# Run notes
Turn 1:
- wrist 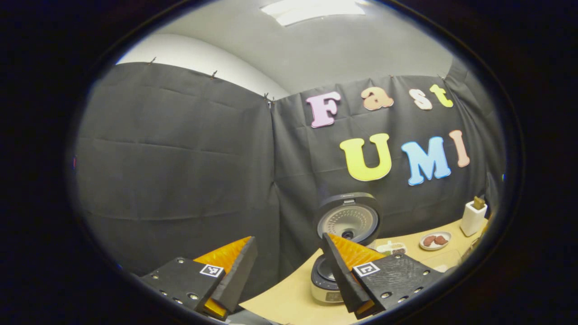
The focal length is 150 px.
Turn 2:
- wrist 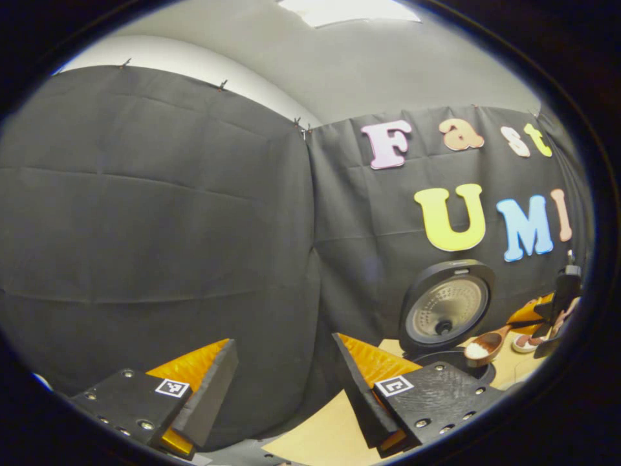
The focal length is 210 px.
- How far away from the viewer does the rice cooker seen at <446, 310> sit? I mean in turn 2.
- 342 millimetres
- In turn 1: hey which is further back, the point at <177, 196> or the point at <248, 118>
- The point at <248, 118>
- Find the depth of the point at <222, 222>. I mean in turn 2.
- 706 millimetres
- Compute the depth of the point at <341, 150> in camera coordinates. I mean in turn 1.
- 968 millimetres
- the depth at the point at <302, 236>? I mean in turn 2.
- 1051 millimetres
